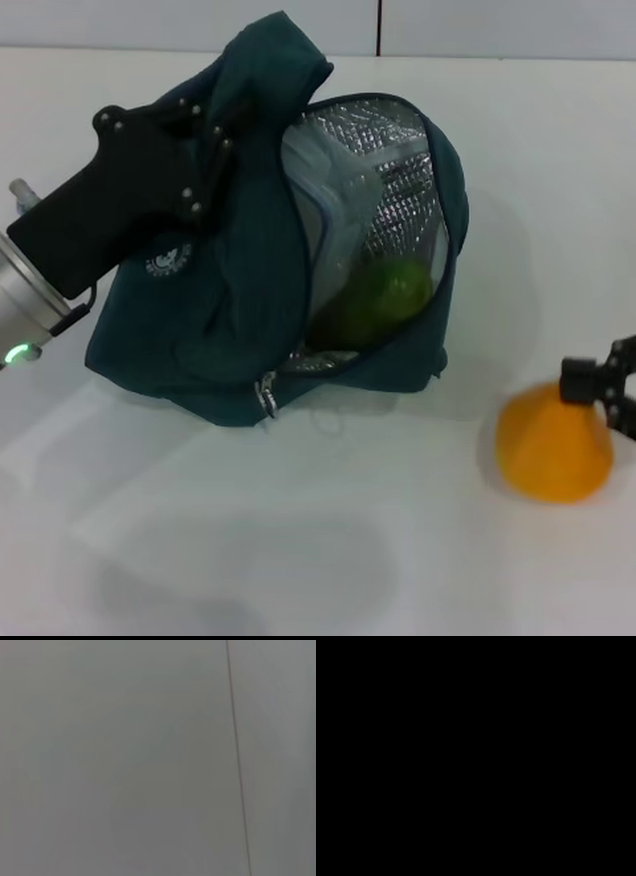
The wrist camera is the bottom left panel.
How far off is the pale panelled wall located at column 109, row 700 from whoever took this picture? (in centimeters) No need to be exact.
53 cm.
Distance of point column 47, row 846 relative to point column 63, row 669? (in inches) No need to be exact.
6 in.
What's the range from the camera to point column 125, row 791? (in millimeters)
530 mm.
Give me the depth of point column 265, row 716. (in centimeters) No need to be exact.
75 cm.
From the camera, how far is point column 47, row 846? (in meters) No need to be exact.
0.45 m.
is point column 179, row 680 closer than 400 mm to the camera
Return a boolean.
False
